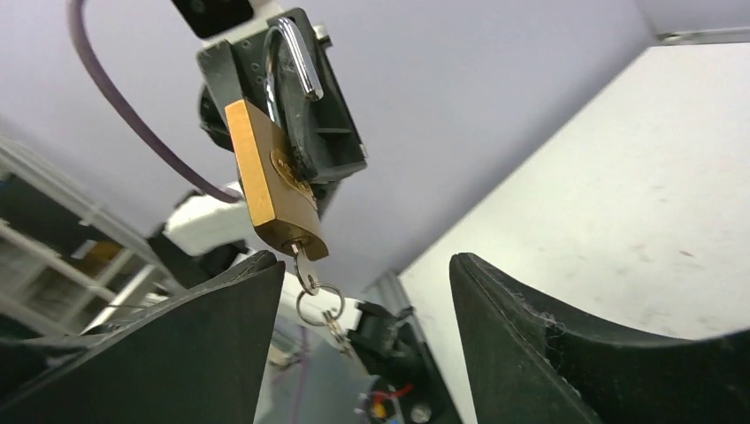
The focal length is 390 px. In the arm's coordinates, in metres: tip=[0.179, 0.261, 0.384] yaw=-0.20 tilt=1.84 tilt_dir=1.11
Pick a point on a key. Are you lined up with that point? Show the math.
Key: pixel (304, 266)
Going straight down, the gripper lands at: (364, 258)
Offset right in the image: about -0.025 m
Offset up in the image: about 0.008 m (measured parallel to the ground, though from here the point appears below the landing spot)
Image right, in the arm's axes = (cos(yaw), sin(yaw)) = (cos(-0.20), sin(-0.20)) = (0.980, -0.199)
Image up, in the arm's axes = (-sin(yaw), cos(yaw)) = (0.199, 0.980)
Move = offset right * image right + offset up * image up = -0.025 * (0.980, -0.199) + 0.008 * (0.199, 0.980) = (-0.023, 0.013) m
New position = tip + move = (0.179, 0.261) + (-0.023, 0.013) = (0.156, 0.274) m
Length of the move = sqrt((-0.023)^2 + 0.013^2) = 0.026 m
Lined up (within 0.02 m)? 0.026 >= 0.02, so no
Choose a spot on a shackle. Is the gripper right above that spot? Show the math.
Shackle: pixel (301, 57)
Going straight down, the gripper lands at: (364, 258)
Offset right in the image: about 0.016 m (measured parallel to the ground, though from here the point appears left of the landing spot)
Offset up in the image: about 0.097 m
Image right, in the arm's axes = (cos(yaw), sin(yaw)) = (cos(-0.20), sin(-0.20)) = (0.980, -0.199)
Image up, in the arm's axes = (-sin(yaw), cos(yaw)) = (0.199, 0.980)
Move = offset right * image right + offset up * image up = 0.016 * (0.980, -0.199) + 0.097 * (0.199, 0.980) = (0.035, 0.092) m
New position = tip + move = (0.179, 0.261) + (0.035, 0.092) = (0.214, 0.353) m
Length of the move = sqrt(0.035^2 + 0.092^2) = 0.098 m
Lined up (within 0.02 m)? 0.098 >= 0.02, so no
